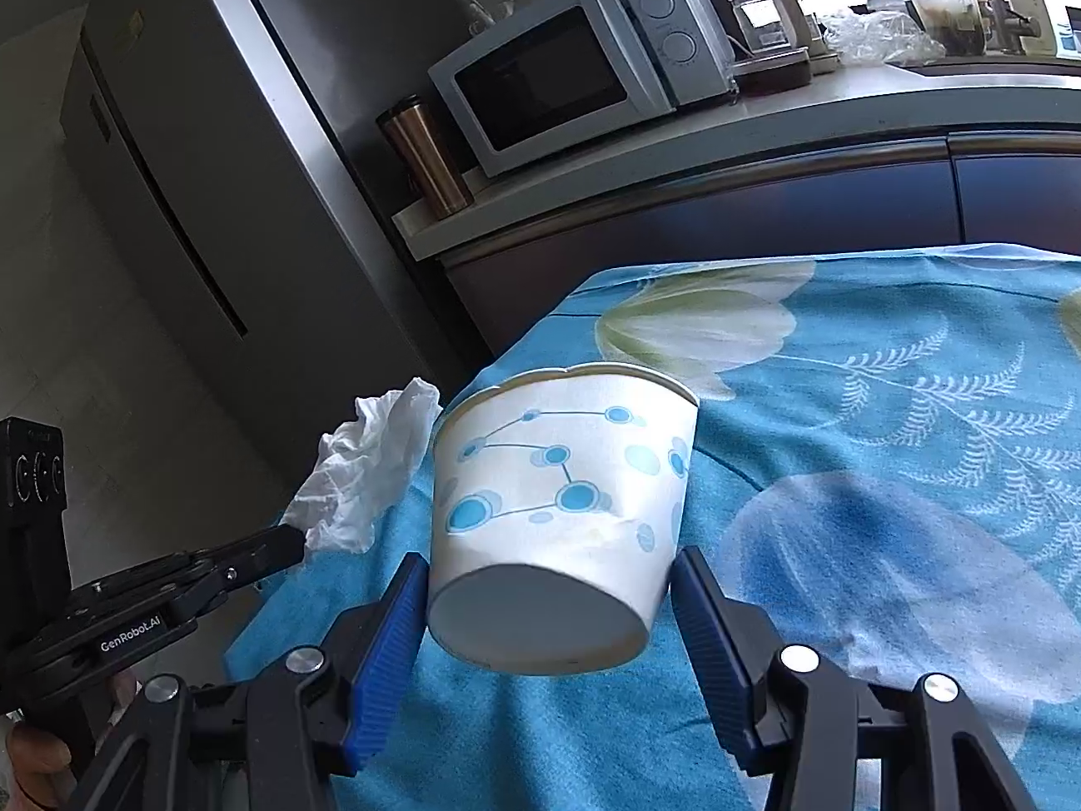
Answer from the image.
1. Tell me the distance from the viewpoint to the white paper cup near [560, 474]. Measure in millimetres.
around 117 millimetres
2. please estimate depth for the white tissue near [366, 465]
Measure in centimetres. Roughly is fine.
around 20 centimetres
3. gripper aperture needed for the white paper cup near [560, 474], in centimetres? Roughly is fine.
around 6 centimetres
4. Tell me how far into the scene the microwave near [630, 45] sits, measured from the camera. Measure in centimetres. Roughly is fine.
around 54 centimetres
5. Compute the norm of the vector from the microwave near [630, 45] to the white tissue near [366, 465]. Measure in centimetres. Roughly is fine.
around 67 centimetres
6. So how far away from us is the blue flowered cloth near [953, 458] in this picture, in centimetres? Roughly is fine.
around 16 centimetres
